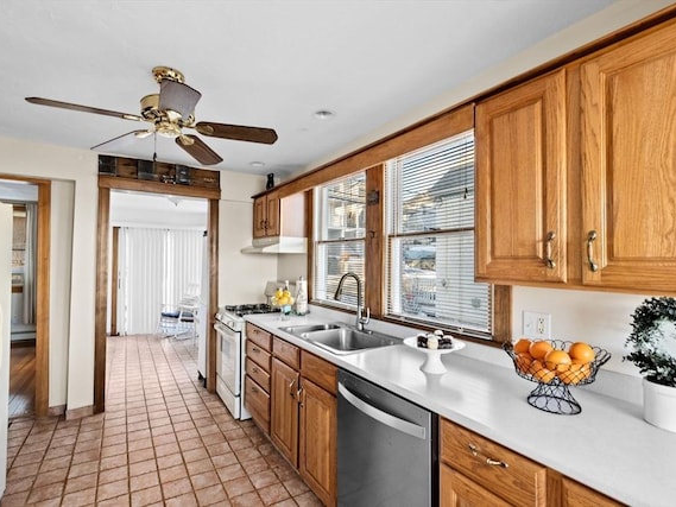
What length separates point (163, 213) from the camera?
653cm

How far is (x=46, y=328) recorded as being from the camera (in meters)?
3.08

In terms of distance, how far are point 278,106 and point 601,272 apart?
1.96 metres

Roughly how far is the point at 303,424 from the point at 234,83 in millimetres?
2057

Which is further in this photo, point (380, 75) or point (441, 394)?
point (380, 75)

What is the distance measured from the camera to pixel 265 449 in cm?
260

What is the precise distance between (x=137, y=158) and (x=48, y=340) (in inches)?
73.2

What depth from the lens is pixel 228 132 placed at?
1866 millimetres

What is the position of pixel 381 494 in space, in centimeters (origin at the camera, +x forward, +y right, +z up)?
(152, 19, -104)

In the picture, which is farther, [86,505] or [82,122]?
[82,122]

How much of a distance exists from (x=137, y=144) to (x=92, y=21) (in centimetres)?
165

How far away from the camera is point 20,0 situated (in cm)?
132

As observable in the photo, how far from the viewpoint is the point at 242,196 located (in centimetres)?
395

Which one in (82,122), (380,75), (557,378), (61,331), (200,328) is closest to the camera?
(557,378)

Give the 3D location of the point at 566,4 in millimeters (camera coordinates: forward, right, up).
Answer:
(1393, 890, 976)

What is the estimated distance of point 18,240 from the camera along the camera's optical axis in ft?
17.7

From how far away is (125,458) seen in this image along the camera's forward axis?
2.45 meters

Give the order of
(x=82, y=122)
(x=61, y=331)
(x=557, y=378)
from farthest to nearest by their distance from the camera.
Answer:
(x=61, y=331)
(x=82, y=122)
(x=557, y=378)

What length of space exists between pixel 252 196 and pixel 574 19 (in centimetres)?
319

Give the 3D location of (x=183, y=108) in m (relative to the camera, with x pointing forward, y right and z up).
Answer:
(1.62, -0.73, 0.68)

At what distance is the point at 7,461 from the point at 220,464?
152cm

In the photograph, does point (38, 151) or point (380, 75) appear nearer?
point (380, 75)

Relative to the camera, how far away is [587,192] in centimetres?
117
